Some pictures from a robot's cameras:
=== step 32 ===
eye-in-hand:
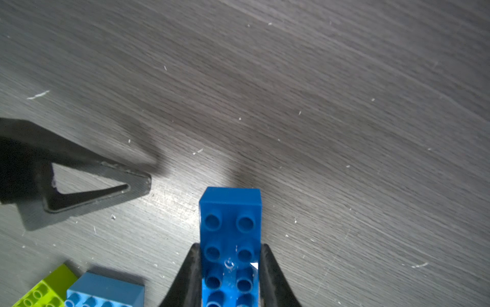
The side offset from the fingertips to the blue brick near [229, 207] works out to 1.0 cm left.
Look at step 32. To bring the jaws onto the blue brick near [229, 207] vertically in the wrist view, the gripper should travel 3.1 cm up.
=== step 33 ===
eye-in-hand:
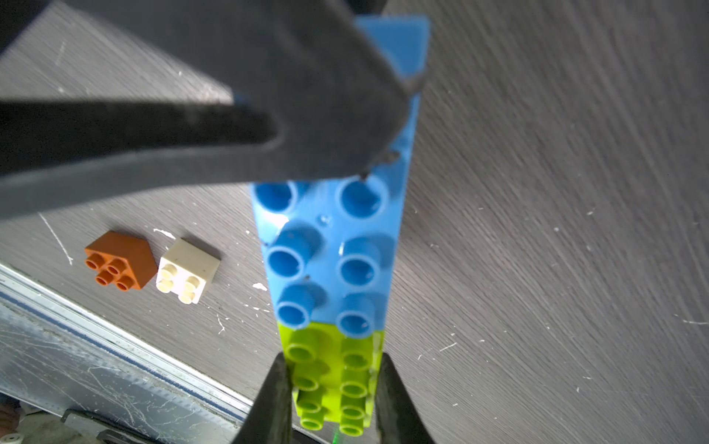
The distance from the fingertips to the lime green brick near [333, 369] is 1.7 cm.
